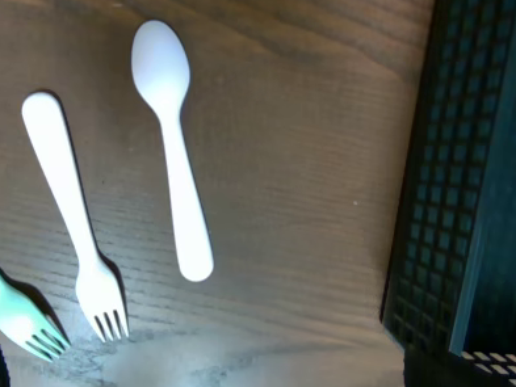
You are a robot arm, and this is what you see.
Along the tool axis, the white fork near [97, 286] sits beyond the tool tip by 15 cm.
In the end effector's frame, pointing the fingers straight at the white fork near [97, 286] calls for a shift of 6 cm to the left and 9 cm down.
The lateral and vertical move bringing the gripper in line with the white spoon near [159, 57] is 2 cm to the left and 5 cm up.
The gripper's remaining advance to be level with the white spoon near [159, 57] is 20 cm.
